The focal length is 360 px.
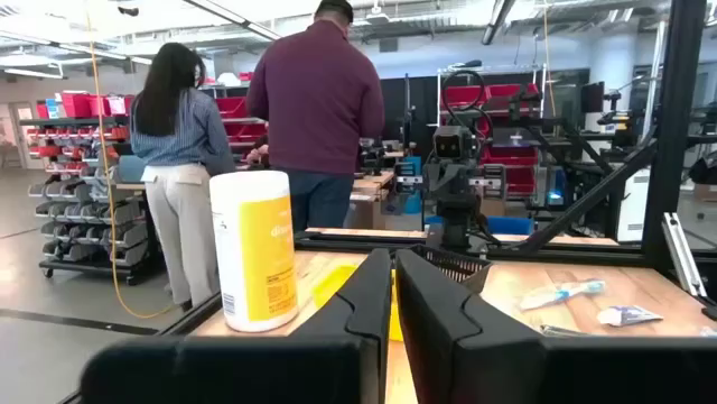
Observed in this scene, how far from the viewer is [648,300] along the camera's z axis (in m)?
0.551

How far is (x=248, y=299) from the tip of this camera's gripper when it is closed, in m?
0.424

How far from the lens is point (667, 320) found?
0.493 meters

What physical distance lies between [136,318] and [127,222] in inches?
30.91

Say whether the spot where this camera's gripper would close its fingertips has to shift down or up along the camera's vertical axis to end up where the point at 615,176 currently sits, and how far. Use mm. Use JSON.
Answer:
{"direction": "up", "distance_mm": 71}

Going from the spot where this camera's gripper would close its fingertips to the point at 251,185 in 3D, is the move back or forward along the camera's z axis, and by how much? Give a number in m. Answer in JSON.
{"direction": "forward", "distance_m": 0.353}

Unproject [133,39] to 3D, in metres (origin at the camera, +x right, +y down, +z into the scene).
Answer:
(-3.298, -2.397, 5.204)

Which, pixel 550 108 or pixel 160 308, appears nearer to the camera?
pixel 160 308

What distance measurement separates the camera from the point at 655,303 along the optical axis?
53.8 cm

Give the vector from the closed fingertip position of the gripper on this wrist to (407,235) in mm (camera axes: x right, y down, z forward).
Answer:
(102, 53, 779)

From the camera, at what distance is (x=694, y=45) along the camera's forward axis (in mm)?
576

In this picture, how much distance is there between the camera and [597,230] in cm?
276.3

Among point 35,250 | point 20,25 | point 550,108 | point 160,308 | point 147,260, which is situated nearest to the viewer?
point 160,308

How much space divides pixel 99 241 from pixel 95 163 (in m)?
0.612

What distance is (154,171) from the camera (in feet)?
5.947

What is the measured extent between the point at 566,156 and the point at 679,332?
3036 millimetres

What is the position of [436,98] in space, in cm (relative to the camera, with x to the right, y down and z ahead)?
(93.9, -134.1, 453.9)

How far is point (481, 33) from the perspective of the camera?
15.520 ft

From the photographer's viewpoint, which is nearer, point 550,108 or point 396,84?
point 550,108

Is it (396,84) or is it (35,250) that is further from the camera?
(396,84)

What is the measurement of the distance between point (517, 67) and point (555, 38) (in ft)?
1.775

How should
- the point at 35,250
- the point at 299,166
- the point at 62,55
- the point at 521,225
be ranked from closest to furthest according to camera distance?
the point at 299,166, the point at 521,225, the point at 35,250, the point at 62,55

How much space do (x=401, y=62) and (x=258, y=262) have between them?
5.020 m

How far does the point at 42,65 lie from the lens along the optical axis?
5100 millimetres

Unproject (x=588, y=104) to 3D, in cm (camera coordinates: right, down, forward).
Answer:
(213.9, -94.4, 338.2)

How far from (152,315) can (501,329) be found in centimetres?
267.9

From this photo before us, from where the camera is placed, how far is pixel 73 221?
110.58 inches
